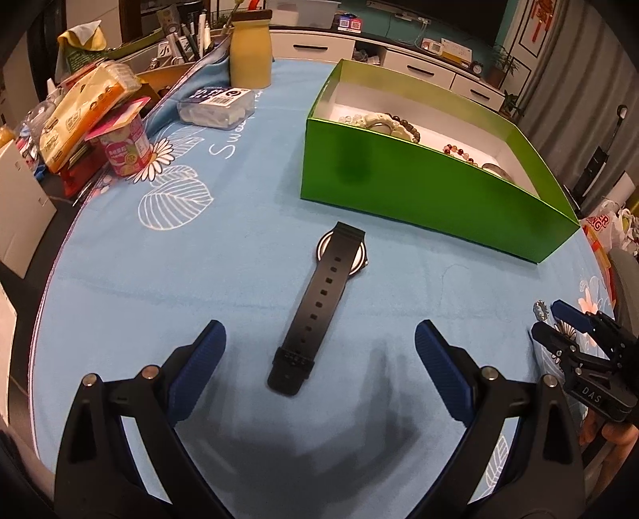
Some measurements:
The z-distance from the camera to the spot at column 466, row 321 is 15.5 cm.
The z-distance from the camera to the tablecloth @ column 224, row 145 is 22.5 cm.
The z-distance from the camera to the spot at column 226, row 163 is 21.0 cm.
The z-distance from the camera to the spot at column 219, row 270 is 15.4 cm.
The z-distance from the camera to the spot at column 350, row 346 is 13.9 cm.
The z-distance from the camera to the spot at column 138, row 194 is 17.9 cm.
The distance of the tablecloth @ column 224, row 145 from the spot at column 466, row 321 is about 27.4 cm.
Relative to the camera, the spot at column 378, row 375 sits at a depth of 13.1 cm.
